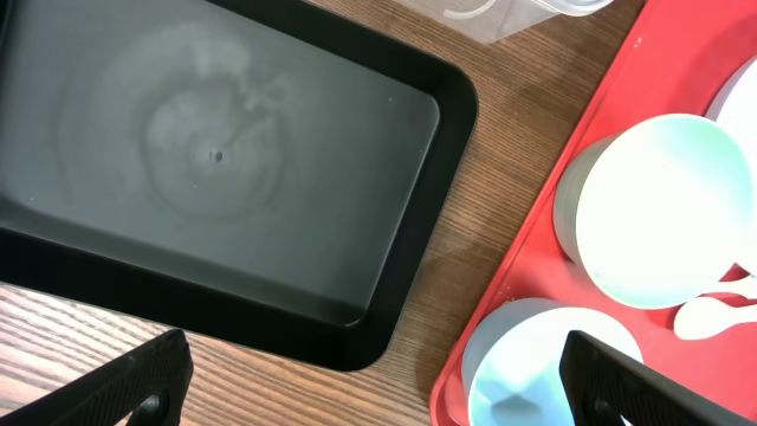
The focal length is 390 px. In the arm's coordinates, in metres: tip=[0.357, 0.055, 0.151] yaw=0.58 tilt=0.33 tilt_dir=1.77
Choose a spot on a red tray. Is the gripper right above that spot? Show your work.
Red tray: at (690, 43)
Going straight down, the gripper lands at: (346, 229)
Gap right in the image ≈ 0.236 m
Gap up in the image ≈ 0.127 m
Image right, in the arm's axes = (cos(yaw), sin(yaw)) = (cos(0.58), sin(0.58)) = (0.836, 0.548)
Image up, in the arm's axes = (-sin(yaw), cos(yaw)) = (-0.548, 0.836)
Move = gap right · image right + gap up · image up = 0.236 · (0.836, 0.548) + 0.127 · (-0.548, 0.836) = (0.128, 0.235) m
Target = tip + move = (0.357, 0.055) + (0.128, 0.235) = (0.485, 0.290) m
Length of the move = √(0.128² + 0.235²) = 0.268 m
Lined up (within 0.02 m)? 0.268 ≥ 0.02, so no
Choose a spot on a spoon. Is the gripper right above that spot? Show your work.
Spoon: at (705, 317)
Going straight down, the gripper lands at: (346, 229)
Gap right in the image ≈ 0.275 m
Gap up in the image ≈ -0.073 m
Image right, in the arm's axes = (cos(yaw), sin(yaw)) = (cos(0.58), sin(0.58)) = (0.836, 0.548)
Image up, in the arm's axes = (-sin(yaw), cos(yaw)) = (-0.548, 0.836)
Move = gap right · image right + gap up · image up = 0.275 · (0.836, 0.548) + (-0.073) · (-0.548, 0.836) = (0.270, 0.090) m
Target = tip + move = (0.357, 0.055) + (0.270, 0.090) = (0.627, 0.145) m
Length of the move = √(0.270² + 0.090²) = 0.285 m
Lined up (within 0.02 m)? 0.285 ≥ 0.02, so no
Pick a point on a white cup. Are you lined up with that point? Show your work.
White cup: at (655, 199)
Going straight down, the gripper lands at: (346, 229)
Gap right in the image ≈ 0.221 m
Gap up in the image ≈ 0.019 m
Image right, in the arm's axes = (cos(yaw), sin(yaw)) = (cos(0.58), sin(0.58)) = (0.836, 0.548)
Image up, in the arm's axes = (-sin(yaw), cos(yaw)) = (-0.548, 0.836)
Move = gap right · image right + gap up · image up = 0.221 · (0.836, 0.548) + 0.019 · (-0.548, 0.836) = (0.174, 0.137) m
Target = tip + move = (0.357, 0.055) + (0.174, 0.137) = (0.531, 0.192) m
Length of the move = √(0.174² + 0.137²) = 0.221 m
Lined up (within 0.02 m)? 0.221 ≥ 0.02, so no
